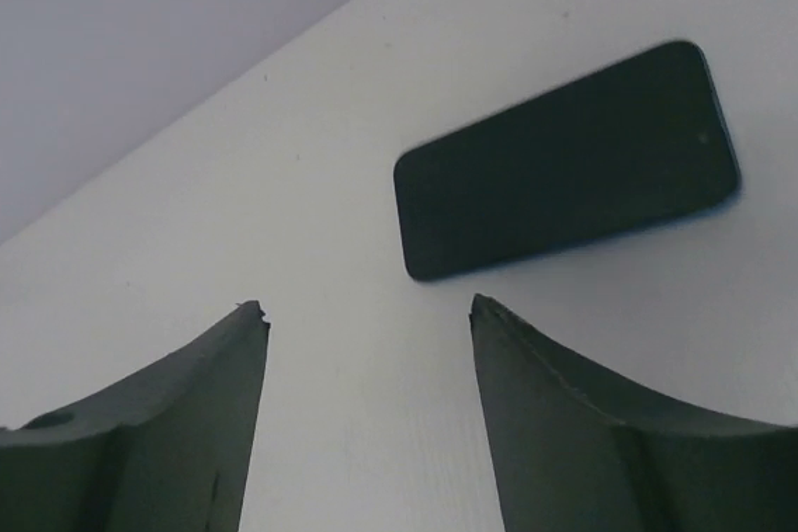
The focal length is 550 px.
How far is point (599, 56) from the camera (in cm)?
23.8
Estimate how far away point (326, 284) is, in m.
0.319
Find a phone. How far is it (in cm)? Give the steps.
Pixel: (620, 150)
Endpoints: (400, 215), (720, 115)
Size in pixels = sqrt((720 - 400)**2 + (215 - 115)**2) = 335 px
Real size ~ 14.5 cm
Distance from the camera = focal length * real size / size in pixels = 550 * 14.5 / 335 = 23.8 cm
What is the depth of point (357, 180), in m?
0.314
